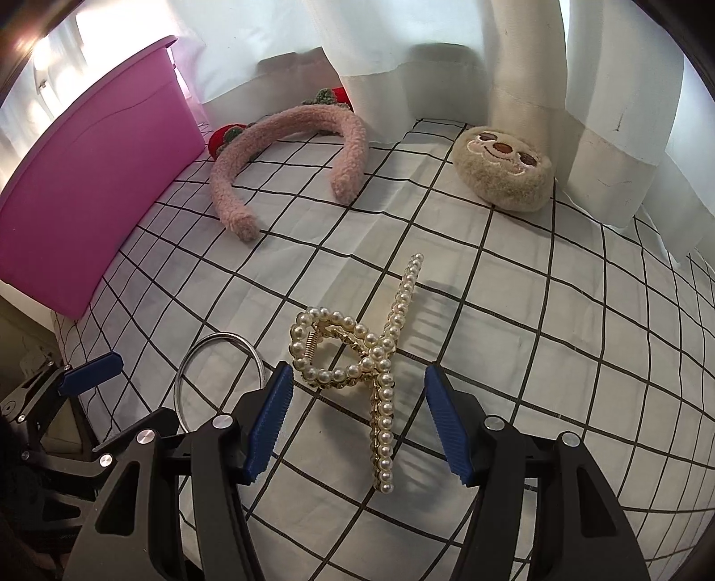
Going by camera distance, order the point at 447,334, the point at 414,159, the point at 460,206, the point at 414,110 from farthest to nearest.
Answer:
the point at 414,110 > the point at 414,159 > the point at 460,206 > the point at 447,334

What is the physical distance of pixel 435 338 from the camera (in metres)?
0.135

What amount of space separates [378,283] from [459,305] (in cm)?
4.6

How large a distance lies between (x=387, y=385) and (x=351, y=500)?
6.3cm

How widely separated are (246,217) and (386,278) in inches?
4.20

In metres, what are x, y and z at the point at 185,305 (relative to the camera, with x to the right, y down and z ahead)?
(-0.128, 0.000, 0.172)

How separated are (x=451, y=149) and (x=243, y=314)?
208mm

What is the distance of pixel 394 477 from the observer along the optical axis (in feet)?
0.353

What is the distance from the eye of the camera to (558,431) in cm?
10.0

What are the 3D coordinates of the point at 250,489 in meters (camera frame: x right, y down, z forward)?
(-0.057, 0.097, 0.112)

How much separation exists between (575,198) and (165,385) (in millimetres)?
329

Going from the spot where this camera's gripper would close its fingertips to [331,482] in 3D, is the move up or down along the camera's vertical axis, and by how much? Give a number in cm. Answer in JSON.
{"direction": "down", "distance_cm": 4.8}

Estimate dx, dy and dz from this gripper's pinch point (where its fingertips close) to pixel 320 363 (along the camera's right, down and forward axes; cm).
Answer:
(-2.1, -0.7, 0.8)

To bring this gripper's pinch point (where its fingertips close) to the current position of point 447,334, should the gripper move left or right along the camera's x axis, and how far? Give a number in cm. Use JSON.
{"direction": "right", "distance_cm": 4.3}

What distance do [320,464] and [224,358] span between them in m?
0.083

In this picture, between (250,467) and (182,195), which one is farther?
(182,195)

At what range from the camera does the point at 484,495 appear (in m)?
0.048

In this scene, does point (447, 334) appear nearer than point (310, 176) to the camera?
Yes

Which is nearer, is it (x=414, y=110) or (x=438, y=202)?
(x=438, y=202)

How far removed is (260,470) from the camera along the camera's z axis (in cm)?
6.8

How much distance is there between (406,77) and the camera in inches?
7.72

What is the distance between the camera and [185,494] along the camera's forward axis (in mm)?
110

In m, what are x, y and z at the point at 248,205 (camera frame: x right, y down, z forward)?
(-0.094, -0.084, 0.208)

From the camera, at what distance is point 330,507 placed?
10.4 cm

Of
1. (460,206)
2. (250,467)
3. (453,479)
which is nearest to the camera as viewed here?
(250,467)

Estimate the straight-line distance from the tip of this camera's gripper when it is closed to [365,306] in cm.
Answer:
4.0

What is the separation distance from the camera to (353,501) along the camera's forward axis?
10.5 cm
